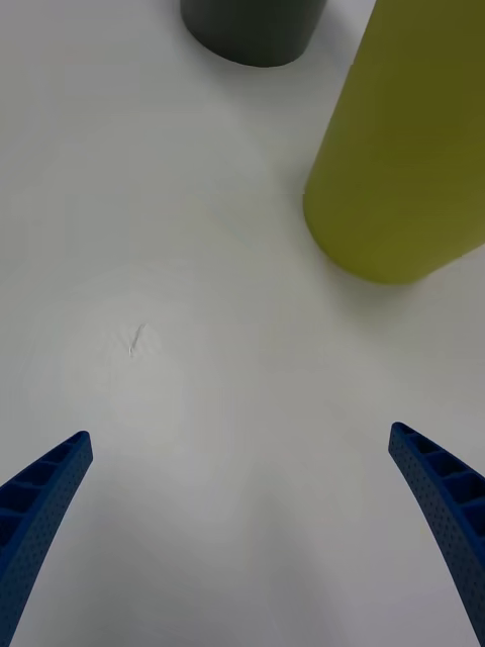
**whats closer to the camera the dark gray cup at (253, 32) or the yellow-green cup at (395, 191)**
The yellow-green cup.

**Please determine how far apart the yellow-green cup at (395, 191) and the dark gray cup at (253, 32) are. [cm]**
Roughly 26.7 centimetres.

